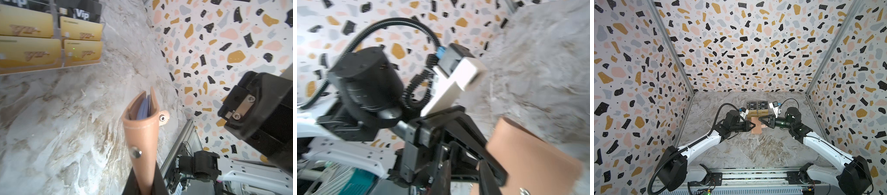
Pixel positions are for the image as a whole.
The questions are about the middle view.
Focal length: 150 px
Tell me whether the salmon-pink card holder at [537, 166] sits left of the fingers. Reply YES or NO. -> NO
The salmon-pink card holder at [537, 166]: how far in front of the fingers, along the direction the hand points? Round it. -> 0.02m
